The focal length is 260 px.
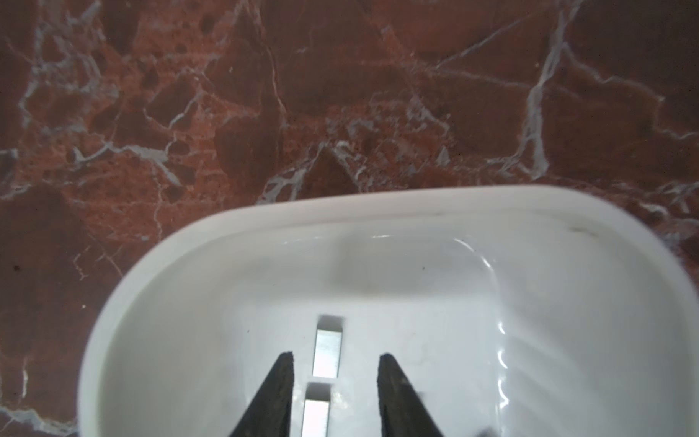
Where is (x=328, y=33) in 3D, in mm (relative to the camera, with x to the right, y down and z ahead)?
(-10, -83, 124)

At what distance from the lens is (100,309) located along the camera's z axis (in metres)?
0.12

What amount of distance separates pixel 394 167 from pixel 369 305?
0.215 ft

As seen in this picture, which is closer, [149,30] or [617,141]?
[149,30]

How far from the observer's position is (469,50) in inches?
5.13

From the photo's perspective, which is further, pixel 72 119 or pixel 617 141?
pixel 617 141

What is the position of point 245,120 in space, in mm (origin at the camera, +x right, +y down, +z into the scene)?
(-51, -45, 122)

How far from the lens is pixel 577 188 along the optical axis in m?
0.14

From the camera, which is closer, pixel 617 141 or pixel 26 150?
pixel 26 150

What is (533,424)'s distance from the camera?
124mm

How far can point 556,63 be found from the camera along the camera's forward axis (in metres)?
0.14

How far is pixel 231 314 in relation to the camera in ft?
0.40

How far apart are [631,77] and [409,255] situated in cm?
13.8

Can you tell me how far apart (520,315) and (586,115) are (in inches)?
3.92

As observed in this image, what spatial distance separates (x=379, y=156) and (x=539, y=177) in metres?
0.08

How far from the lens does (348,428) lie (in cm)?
13.2

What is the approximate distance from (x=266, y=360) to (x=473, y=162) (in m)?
0.14

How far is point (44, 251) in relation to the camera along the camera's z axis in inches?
4.62

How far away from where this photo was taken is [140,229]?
0.12 m

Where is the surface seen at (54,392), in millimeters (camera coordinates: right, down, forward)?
(-151, 83, 122)

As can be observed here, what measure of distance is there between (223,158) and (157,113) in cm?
3.7
